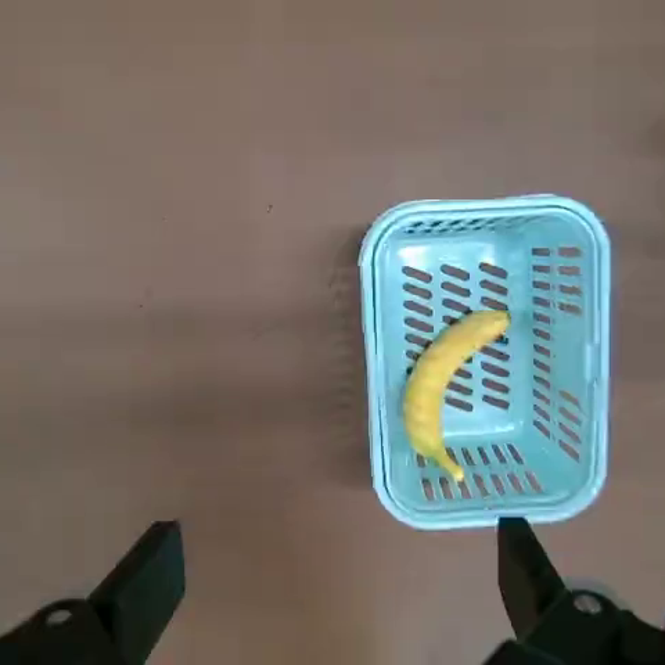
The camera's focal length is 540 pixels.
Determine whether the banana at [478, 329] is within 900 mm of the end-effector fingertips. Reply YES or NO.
YES.
